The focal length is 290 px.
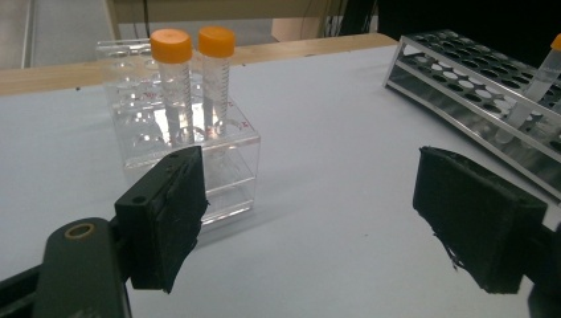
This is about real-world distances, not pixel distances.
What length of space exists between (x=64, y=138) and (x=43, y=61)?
5.860 ft

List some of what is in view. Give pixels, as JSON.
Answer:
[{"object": "clear acrylic rack", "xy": [225, 170]}]

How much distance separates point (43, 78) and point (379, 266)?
42.4 centimetres

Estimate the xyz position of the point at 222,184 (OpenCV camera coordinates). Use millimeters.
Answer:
(-39, 18, 198)

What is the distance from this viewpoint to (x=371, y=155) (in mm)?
295

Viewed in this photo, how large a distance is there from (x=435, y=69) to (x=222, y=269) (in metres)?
0.353

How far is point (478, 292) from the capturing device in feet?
0.658

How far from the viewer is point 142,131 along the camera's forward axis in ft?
0.561

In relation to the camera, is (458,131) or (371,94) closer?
(458,131)

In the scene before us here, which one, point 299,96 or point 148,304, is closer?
point 148,304

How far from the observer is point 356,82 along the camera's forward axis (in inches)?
16.04

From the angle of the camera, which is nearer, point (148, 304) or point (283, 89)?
point (148, 304)

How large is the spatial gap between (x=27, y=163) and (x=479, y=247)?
0.977 feet

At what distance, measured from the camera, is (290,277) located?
19.0 cm

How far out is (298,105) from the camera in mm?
344

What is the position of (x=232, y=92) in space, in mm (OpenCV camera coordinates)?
(-57, -80, 344)

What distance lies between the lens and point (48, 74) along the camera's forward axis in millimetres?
354

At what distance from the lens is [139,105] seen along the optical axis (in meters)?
0.193
